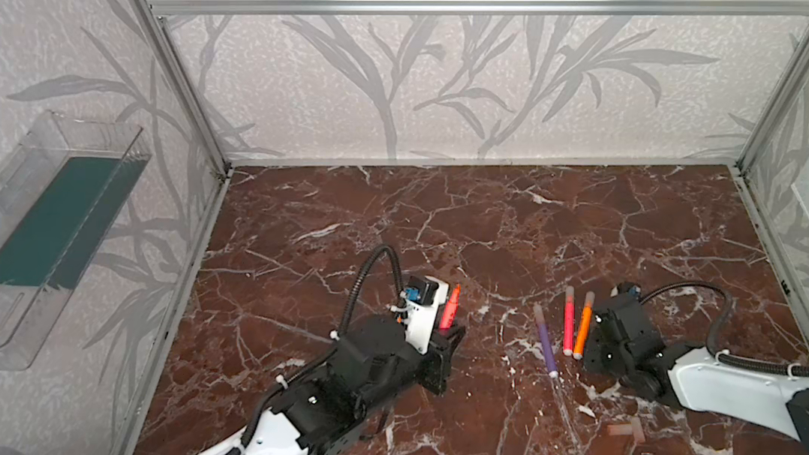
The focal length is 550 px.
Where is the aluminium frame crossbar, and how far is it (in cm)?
(412, 3), 97.5 cm
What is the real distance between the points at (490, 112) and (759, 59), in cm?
53.9
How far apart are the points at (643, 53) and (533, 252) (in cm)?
44.2
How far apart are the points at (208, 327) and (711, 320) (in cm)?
90.0
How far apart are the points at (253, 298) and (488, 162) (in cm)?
57.8
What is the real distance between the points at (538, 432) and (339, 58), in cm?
76.4
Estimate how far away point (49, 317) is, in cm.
62.1
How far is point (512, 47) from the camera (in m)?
1.064
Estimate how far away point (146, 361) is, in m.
0.993
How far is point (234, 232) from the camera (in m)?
1.125
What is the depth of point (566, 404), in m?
0.893
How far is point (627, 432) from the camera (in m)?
0.861
